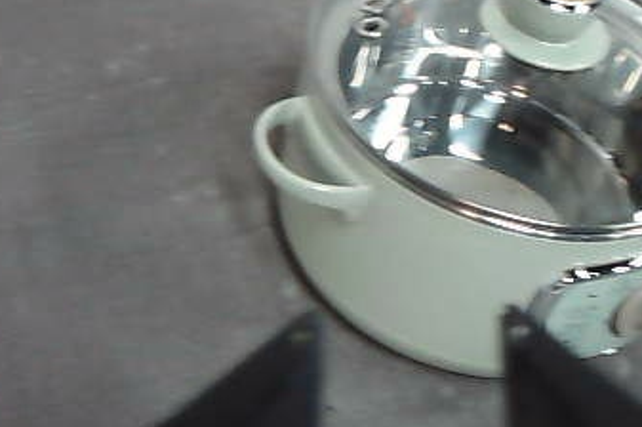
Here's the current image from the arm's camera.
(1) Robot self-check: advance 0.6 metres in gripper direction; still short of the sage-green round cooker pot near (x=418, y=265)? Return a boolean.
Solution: false
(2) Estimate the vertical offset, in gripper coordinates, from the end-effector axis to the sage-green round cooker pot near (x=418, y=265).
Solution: 0.120 metres down
